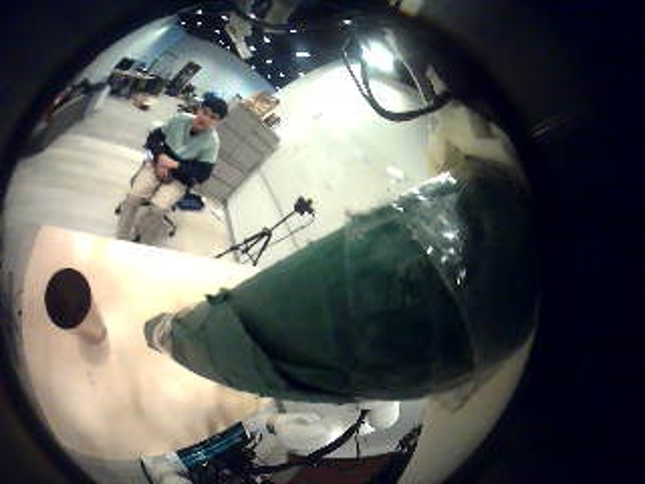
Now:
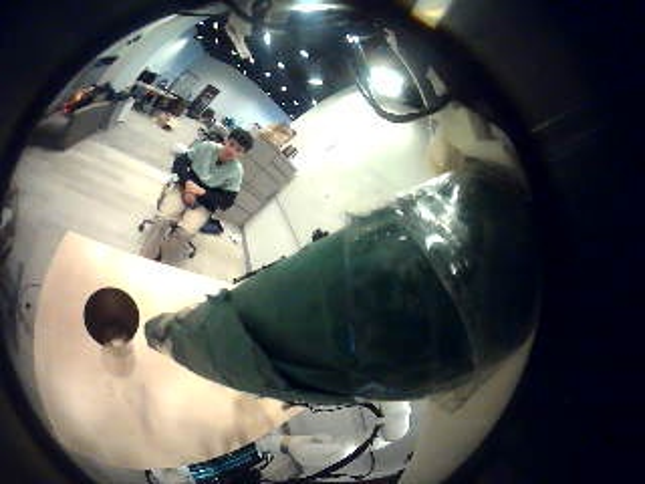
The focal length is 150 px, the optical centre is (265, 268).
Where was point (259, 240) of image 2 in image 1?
[241, 213]
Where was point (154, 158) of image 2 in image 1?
[130, 139]
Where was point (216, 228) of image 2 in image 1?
[197, 204]
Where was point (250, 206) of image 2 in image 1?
[233, 179]
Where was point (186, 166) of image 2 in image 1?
[160, 141]
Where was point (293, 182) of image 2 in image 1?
[277, 152]
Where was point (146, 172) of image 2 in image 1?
[122, 154]
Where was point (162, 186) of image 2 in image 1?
[138, 166]
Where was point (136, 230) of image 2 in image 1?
[112, 215]
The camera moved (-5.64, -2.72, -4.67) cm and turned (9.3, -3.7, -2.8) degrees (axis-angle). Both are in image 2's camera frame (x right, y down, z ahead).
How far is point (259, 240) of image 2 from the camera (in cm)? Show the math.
Match in image 1: (241, 213)
Lens distortion: small
With the camera's turn undone = (241, 213) rotated by (-9.3, 3.7, 2.8) degrees = (254, 239)
Disparity in x = 254 - 259 = -5 px, too small to triangulate
Estimated depth ≈ 223.5 cm
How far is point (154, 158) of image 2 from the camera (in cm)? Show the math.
Match in image 1: (130, 139)
Lens distortion: too large to triangulate
Estimated depth ≈ 185.3 cm
